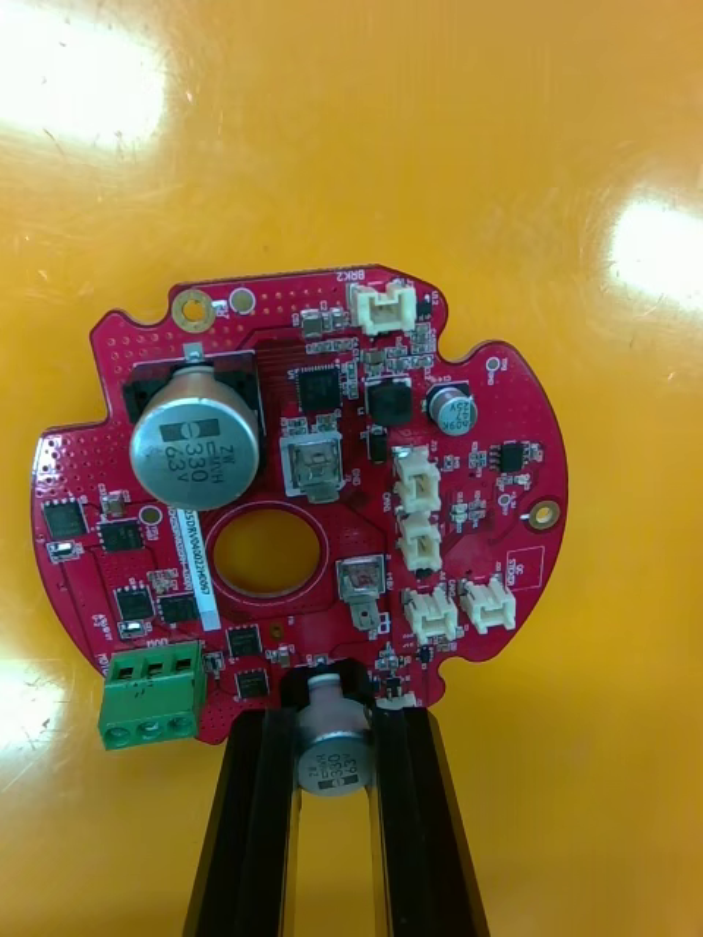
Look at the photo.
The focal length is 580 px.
**Question:** For a two-finger grasp, how wide is the green connector? I need it in inches.
**Answer:** 0.7

